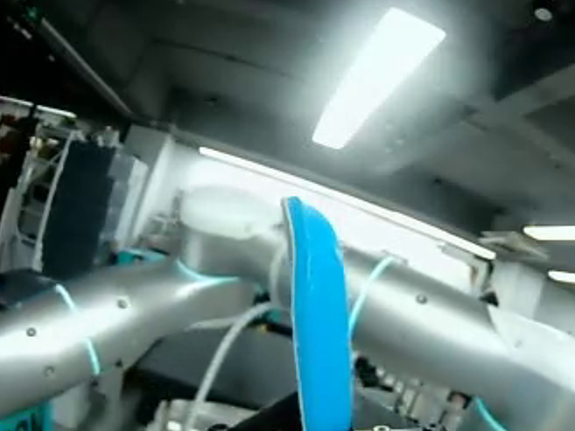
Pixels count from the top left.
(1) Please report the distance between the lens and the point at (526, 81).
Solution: Around 2.22 m.
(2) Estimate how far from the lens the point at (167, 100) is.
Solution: Around 6.65 m.
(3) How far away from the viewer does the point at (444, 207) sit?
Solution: Around 6.20 m.
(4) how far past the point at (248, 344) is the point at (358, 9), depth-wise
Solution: Around 0.75 m.
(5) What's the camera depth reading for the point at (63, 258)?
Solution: Around 1.74 m.
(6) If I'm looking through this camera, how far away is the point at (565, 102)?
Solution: Around 2.67 m.
